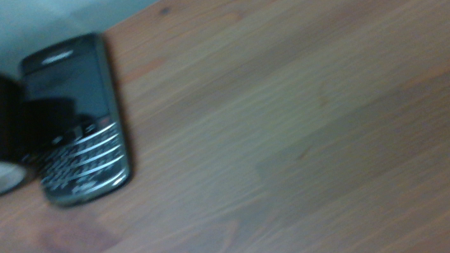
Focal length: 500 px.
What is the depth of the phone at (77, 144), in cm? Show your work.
Actual span ≈ 13.2 cm
Edge pixels: (55, 45), (90, 199)
Span in the image = √((90 - 55)² + (199 - 45)²) = 158 px
Distance from the camera = focal length × actual span / span in the image = 500 × 13.2 / 158 = 41.8 cm
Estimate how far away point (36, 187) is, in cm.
39.2
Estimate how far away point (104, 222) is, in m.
0.382
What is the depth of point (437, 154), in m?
0.353
